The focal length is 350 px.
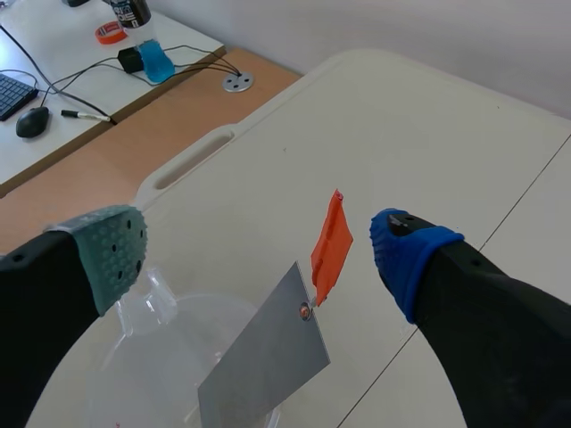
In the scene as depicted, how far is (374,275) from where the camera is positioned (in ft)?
0.91

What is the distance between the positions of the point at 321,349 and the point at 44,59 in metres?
1.21

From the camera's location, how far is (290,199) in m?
0.33

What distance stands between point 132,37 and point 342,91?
1.996ft

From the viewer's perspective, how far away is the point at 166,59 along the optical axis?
836mm

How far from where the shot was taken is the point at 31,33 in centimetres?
108.2

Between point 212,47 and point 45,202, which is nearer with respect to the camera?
point 45,202

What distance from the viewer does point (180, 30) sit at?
967mm

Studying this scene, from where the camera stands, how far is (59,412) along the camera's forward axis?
24.6cm

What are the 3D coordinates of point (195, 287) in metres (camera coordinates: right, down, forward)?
(-0.079, 0.063, 0.289)

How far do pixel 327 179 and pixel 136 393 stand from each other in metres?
0.23

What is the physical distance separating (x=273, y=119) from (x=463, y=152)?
0.20 meters

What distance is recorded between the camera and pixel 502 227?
284 mm

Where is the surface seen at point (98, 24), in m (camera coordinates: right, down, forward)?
(-0.592, -0.579, 1.061)

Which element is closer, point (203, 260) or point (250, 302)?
point (250, 302)

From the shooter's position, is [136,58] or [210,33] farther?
[210,33]

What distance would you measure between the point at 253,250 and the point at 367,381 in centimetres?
13.5

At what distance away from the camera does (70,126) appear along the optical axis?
780mm

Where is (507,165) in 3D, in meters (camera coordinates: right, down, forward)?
(0.199, -0.043, 0.318)

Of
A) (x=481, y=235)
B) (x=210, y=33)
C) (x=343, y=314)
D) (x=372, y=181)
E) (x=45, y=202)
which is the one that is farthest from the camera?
(x=210, y=33)

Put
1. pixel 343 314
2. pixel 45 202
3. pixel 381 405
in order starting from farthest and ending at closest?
pixel 45 202 > pixel 343 314 > pixel 381 405

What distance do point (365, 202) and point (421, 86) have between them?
176 mm

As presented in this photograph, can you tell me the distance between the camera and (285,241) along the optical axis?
30.4cm
